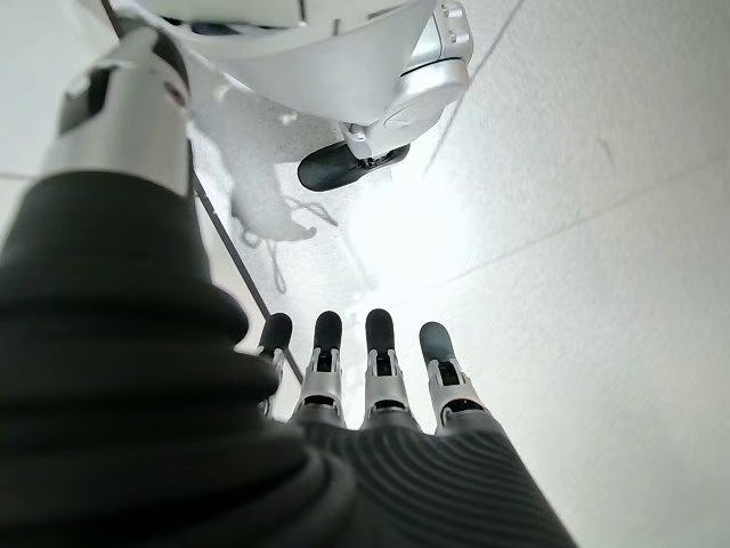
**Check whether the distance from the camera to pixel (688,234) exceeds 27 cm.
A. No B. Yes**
B.

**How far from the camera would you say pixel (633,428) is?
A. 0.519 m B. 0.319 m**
A.

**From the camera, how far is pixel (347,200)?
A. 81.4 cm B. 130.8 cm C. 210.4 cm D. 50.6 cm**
D.

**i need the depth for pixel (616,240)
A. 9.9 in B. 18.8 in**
B.

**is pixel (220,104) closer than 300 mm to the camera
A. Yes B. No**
B.

